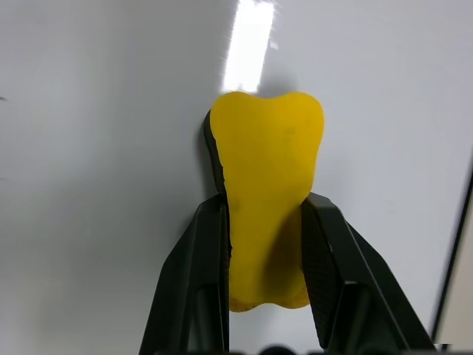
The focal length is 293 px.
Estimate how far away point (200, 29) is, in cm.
9.5
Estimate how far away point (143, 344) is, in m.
0.055
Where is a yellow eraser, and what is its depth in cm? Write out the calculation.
Position in the image: (266, 169)
Opposite edges: (266, 98), (266, 303)
Size in the image = 303 - 98 = 205 px
Real size ~ 6.3 cm
Depth = focal length * real size / size in the image = 293 * 6.3 / 205 = 9.0 cm
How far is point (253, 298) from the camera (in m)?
0.091
